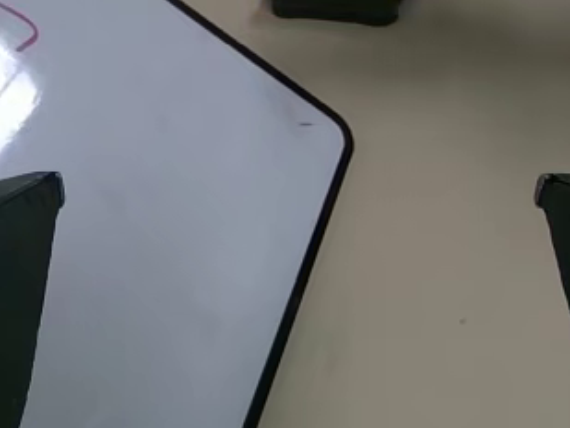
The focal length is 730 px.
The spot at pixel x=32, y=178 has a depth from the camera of 98 millimetres.
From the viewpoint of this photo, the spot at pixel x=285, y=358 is 253 millimetres away.
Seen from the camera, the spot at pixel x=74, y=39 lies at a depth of 259 millimetres.
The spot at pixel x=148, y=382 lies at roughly 222 millimetres from the camera.
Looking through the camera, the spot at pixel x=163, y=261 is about 241 millimetres away.
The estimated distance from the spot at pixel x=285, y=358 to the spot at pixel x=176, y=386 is 43 millimetres.
